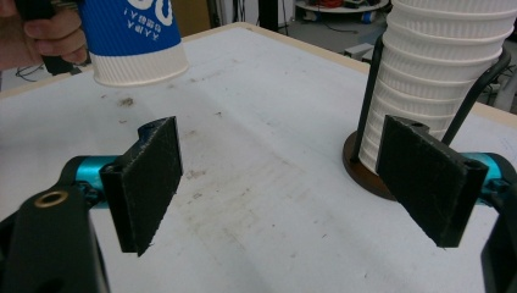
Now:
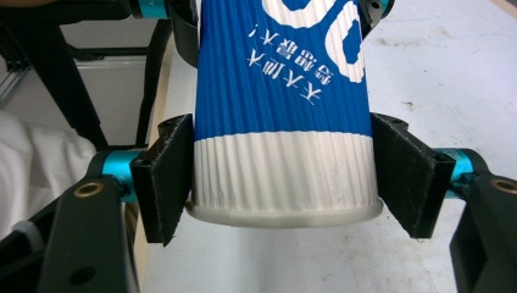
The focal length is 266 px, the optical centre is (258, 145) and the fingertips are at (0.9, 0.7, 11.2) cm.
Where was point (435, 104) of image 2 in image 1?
[237, 106]
